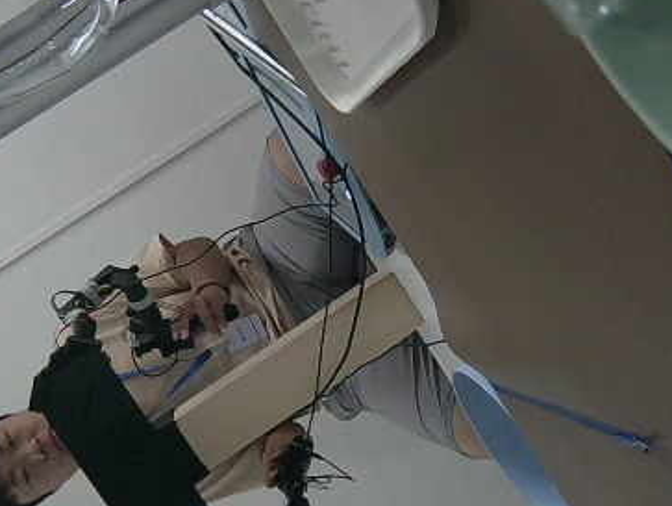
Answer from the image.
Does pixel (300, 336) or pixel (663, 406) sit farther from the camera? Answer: Pixel (300, 336).
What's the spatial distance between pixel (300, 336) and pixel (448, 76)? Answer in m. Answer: 0.877 meters.
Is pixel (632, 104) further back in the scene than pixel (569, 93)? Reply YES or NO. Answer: NO.
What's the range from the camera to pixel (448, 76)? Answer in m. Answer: 0.411 meters.
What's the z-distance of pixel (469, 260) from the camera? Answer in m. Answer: 0.550 meters.
